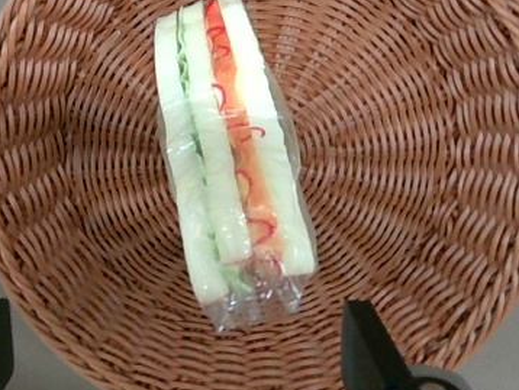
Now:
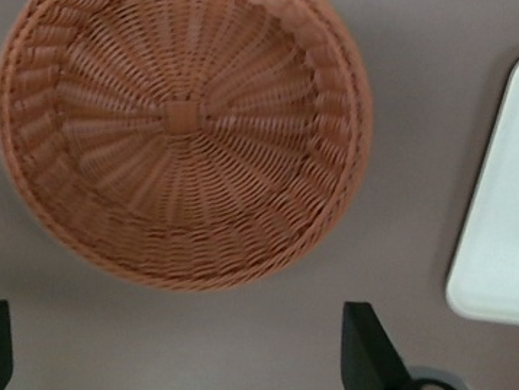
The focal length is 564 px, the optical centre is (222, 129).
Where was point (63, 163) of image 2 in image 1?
[63, 213]
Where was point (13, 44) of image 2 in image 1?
[17, 10]
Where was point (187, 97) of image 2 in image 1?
hidden
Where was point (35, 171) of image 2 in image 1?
[20, 221]
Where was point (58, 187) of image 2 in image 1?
[52, 251]
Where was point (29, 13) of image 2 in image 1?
out of view
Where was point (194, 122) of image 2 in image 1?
hidden
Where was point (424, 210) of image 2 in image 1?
out of view
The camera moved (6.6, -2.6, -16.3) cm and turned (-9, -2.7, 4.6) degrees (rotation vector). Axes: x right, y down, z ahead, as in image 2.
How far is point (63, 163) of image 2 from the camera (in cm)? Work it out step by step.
Same point in image 1: (63, 213)
Lens distortion: small
Corrected for the turn = (63, 213) rotated by (9, 2.7, -4.6) degrees = (97, 135)
Parallax in x = 97 - 63 = 34 px
Pixels from centre = 97 - 222 = -125 px
Depth = (focal length * move right - pixels from centre * move ahead) / parallax = (564 * 6.6 - (-125) * (-16.3)) / 34 = (3722.4 - 2037.5) / 34 = 1684.9 / 34 = 49.6 cm
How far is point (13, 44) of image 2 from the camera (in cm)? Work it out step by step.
Same point in image 1: (17, 10)
Lens distortion: small
Corrected for the turn = (17, 10) rotated by (9, 2.7, -4.6) degrees = (26, -67)
Parallax in y = -67 - 44 = -111 px
Pixels from centre = -67 - 129 = -196 px
Depth = (focal length * move down - pixels from centre * move ahead) / parallax = (564 * (-2.6) - (-196) * (-16.3)) / (-111) = (-1466.4 - 3194.8) / (-111) = -4661.2 / (-111) = 42.0 cm
